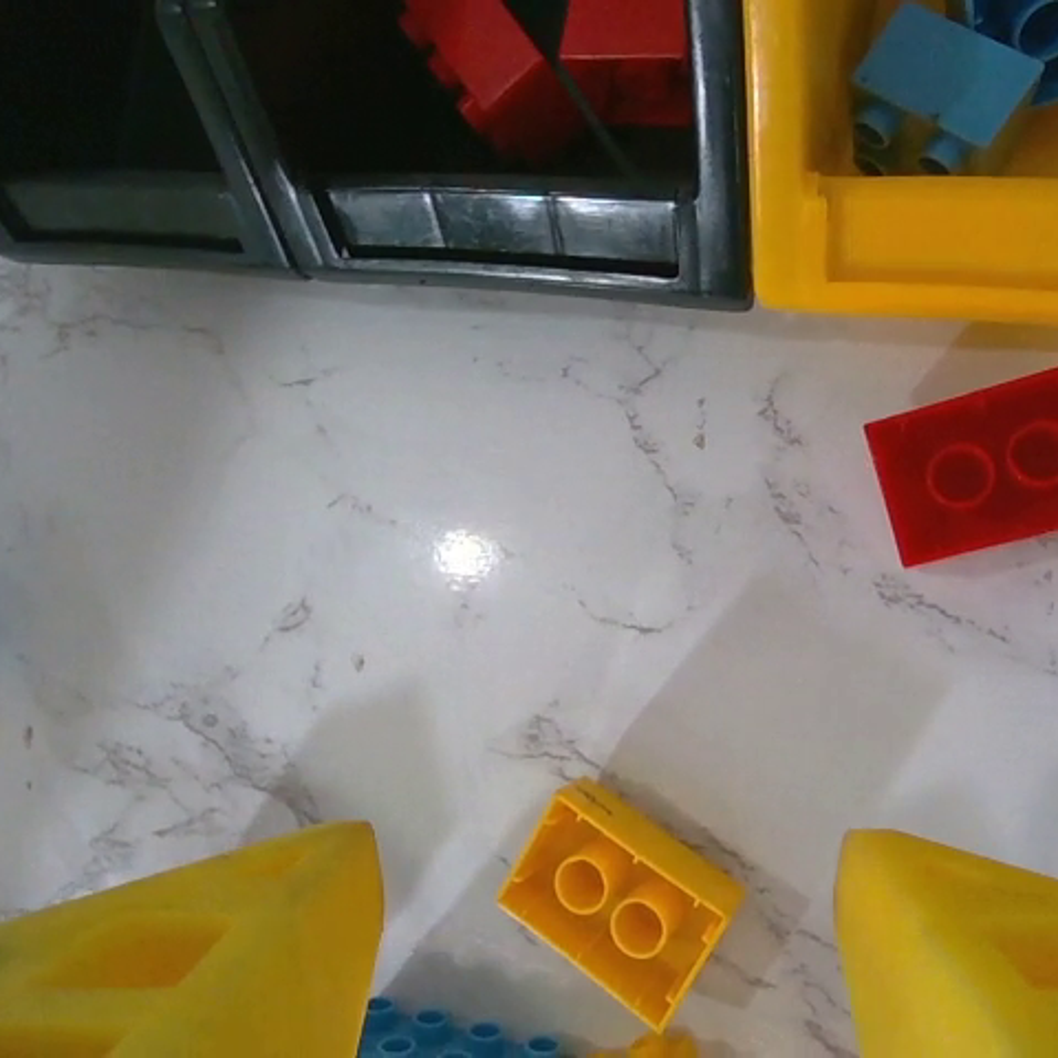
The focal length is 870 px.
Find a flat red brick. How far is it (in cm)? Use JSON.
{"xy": [1008, 459], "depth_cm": 17.6}
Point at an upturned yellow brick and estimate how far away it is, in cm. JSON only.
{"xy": [622, 900], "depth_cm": 19.9}
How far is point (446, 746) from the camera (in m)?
0.238
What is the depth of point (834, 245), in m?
0.171
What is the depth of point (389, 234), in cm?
21.2
